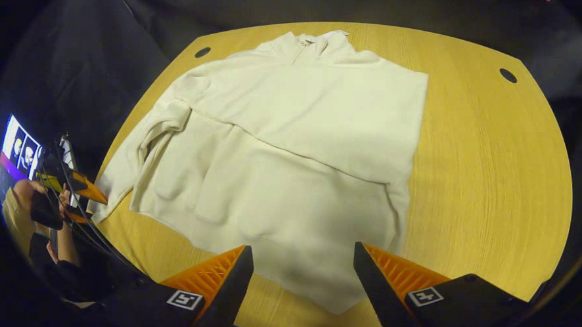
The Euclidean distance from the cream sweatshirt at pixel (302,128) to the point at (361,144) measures 3.5 in.
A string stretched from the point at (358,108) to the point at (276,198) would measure 7.5 in.
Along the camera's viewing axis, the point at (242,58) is 16.3 in out.
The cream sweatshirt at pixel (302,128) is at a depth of 11.7 in.
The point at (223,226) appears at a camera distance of 10.3 in.
